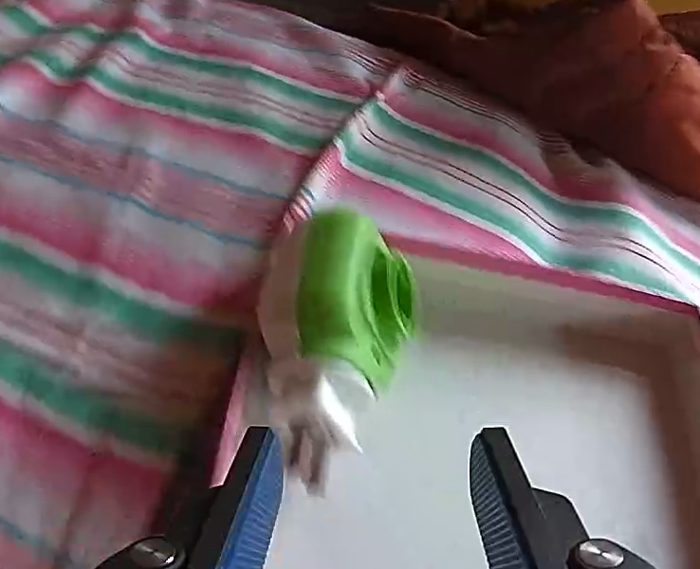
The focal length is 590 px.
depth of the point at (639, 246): 11.5 inches
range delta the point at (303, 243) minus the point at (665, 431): -1.2 inches
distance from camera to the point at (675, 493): 7.7 inches
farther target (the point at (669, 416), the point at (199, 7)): the point at (199, 7)
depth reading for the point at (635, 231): 11.7 inches
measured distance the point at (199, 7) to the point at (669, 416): 16.0 inches
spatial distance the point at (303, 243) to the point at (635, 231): 8.2 inches
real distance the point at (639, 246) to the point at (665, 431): 4.5 inches
